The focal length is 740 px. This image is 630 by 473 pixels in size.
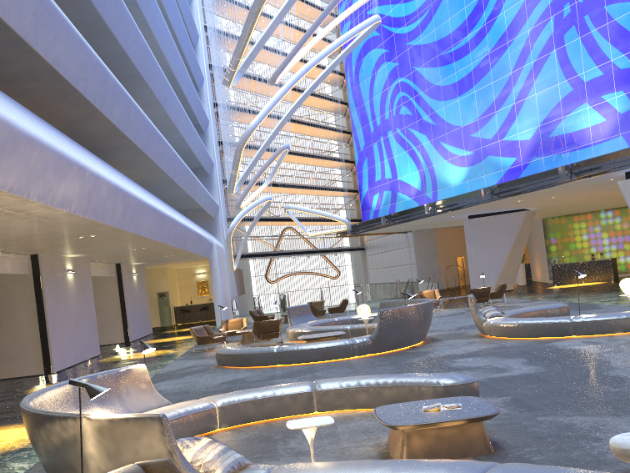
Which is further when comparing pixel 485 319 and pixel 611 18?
pixel 611 18

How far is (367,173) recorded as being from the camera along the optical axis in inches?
1803

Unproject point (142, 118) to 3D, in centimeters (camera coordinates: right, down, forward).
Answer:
(-463, -315, 1990)

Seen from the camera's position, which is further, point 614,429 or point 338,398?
point 338,398

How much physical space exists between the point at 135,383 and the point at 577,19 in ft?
78.6

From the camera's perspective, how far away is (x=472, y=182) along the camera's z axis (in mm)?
35099

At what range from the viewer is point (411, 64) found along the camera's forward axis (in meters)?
39.6

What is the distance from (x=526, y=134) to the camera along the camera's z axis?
31062mm

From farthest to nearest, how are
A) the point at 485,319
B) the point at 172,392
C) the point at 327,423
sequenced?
the point at 485,319
the point at 172,392
the point at 327,423

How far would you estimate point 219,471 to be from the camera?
17.6ft

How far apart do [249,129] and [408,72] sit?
14.0m

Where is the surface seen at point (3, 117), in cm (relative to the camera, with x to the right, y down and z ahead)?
(-382, -146, 899)

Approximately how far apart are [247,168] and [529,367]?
23.6 m

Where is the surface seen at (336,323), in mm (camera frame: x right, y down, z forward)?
(705, 2885, 24493)

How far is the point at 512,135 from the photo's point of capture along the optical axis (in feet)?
105

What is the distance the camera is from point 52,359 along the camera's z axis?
20487 millimetres

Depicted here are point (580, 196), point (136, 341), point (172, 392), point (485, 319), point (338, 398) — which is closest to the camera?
point (338, 398)

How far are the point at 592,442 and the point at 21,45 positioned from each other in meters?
11.8

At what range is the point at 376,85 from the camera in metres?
43.7

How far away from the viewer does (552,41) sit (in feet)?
95.8

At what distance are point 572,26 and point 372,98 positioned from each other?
17.2 meters

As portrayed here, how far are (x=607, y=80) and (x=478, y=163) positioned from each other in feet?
27.9

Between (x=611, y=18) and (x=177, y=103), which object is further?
(x=177, y=103)
